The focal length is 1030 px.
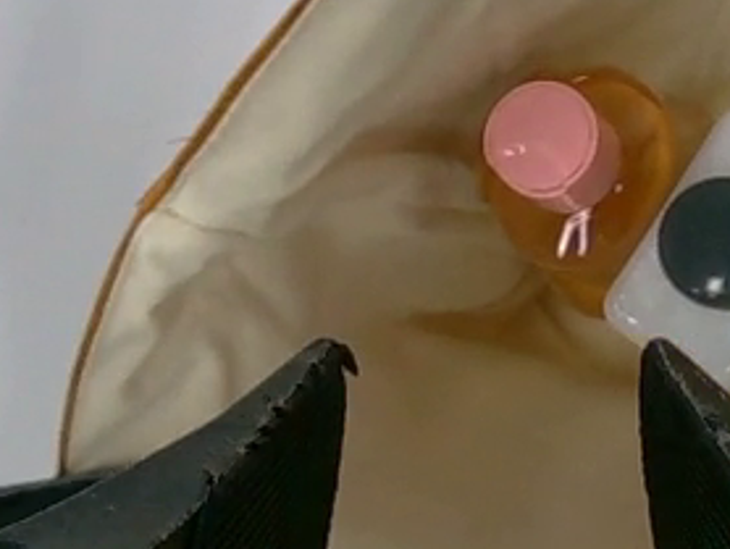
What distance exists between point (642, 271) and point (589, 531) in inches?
3.58

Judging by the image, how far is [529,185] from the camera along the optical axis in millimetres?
263

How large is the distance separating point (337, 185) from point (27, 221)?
1.223 feet

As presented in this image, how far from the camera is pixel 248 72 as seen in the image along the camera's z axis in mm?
223

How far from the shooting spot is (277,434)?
0.110 m

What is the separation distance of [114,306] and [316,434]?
0.404 ft

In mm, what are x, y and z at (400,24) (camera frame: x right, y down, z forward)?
(8, -55, 227)

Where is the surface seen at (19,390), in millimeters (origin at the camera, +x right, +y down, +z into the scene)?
(-183, 61, 587)

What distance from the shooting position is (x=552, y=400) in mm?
360

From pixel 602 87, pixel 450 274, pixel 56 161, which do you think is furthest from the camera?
pixel 56 161

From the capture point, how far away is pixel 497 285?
14.24 inches

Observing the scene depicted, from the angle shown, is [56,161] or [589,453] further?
[56,161]

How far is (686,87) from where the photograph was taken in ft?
1.261

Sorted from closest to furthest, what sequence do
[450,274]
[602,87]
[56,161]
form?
[602,87], [450,274], [56,161]

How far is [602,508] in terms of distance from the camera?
0.330m

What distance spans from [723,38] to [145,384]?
255 millimetres

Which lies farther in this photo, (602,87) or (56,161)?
(56,161)

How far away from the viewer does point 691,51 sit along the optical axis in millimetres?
373

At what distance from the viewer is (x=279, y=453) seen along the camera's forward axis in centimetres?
10.9

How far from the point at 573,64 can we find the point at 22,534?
0.895 feet

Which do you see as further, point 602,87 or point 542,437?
point 542,437

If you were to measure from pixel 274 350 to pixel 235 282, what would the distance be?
0.024m

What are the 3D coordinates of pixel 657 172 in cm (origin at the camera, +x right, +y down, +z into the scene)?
(8.3, -2.9, 28.2)
